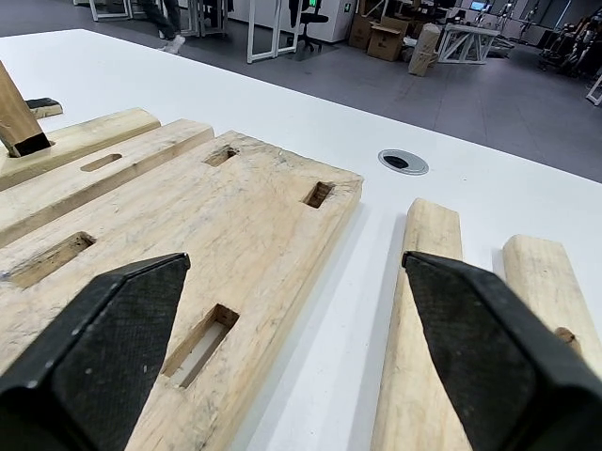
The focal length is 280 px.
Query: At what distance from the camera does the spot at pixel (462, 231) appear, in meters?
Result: Around 0.254 meters.
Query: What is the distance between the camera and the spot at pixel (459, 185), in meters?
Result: 0.314 meters.
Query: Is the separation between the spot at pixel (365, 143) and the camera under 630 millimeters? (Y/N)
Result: Y
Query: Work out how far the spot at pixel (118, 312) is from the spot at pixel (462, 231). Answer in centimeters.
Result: Close to 26.6 centimeters.
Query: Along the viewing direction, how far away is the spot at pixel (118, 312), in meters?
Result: It's about 0.063 meters away.
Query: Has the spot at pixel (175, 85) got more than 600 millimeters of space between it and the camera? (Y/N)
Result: N
